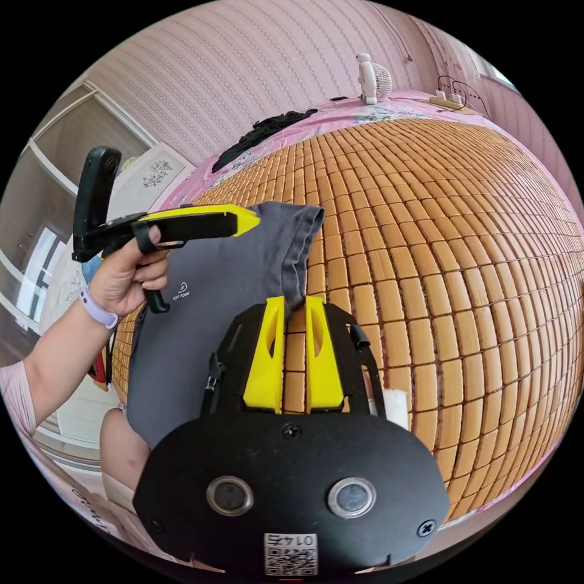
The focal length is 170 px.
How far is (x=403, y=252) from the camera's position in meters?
0.164

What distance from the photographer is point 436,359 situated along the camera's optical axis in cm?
11.2

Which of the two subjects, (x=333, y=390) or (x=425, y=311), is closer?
(x=333, y=390)

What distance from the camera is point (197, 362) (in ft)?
0.756

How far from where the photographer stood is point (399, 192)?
19.9cm

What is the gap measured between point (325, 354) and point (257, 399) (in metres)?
0.036

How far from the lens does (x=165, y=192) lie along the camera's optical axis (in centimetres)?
111.9

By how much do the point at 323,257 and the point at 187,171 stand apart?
202.1 centimetres

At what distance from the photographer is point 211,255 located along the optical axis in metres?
0.339

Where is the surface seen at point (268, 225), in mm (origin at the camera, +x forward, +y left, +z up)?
(290, 43, 127)

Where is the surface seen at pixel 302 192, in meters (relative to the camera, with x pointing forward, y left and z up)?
(0.292, -0.020, 0.199)

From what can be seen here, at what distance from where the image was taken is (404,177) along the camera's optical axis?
0.675ft

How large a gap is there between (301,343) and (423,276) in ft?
0.487

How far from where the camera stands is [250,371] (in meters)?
0.068

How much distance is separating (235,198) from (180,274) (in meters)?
0.259

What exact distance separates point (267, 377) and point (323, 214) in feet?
0.769

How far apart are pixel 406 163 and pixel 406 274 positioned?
0.833 feet

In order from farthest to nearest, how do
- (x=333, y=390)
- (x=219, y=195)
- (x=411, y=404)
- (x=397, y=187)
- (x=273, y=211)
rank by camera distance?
1. (x=219, y=195)
2. (x=273, y=211)
3. (x=397, y=187)
4. (x=411, y=404)
5. (x=333, y=390)

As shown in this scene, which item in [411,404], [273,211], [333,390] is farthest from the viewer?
[273,211]

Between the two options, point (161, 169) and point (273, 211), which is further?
point (161, 169)

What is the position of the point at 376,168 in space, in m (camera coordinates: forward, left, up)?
(0.239, -0.156, 0.235)

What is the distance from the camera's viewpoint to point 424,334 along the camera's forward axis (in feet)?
0.412

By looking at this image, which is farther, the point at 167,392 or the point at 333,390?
the point at 167,392
